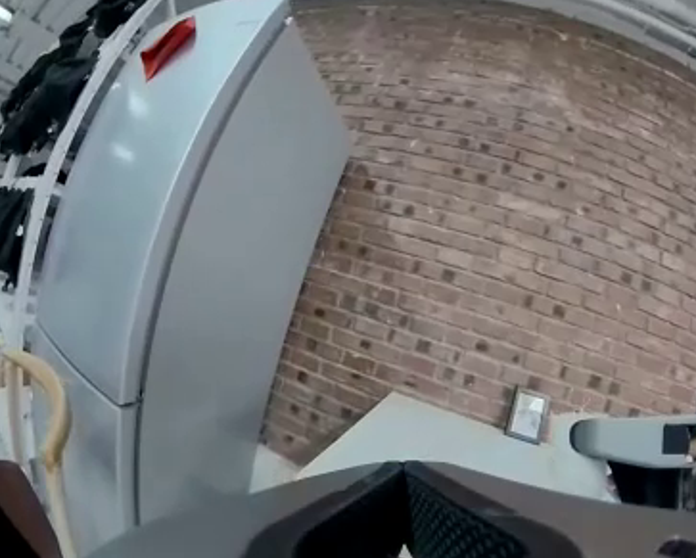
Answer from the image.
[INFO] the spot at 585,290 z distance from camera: 70.2cm
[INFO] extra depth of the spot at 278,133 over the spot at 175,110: 15.6cm
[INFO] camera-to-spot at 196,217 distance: 51.7cm
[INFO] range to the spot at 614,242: 69.1cm
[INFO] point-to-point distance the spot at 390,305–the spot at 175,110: 73.5cm
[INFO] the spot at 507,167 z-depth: 85.0cm
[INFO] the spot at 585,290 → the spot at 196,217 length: 101.8cm
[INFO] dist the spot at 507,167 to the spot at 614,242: 42.8cm
